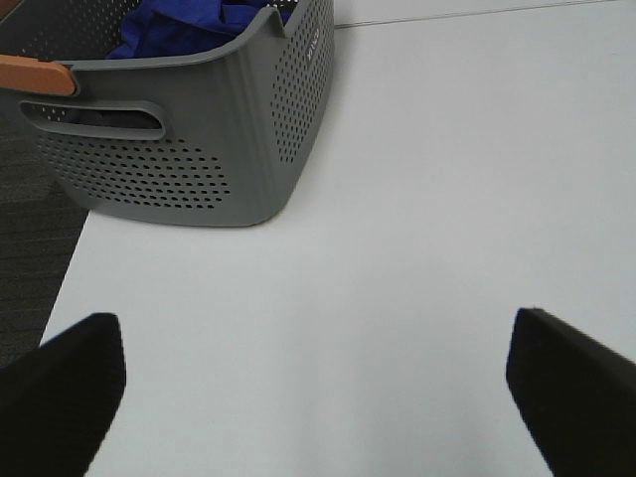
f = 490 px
What is the separation between the fingertips and the grey basket at pixel (x=180, y=149)?
Answer: Approx. 30.3 centimeters
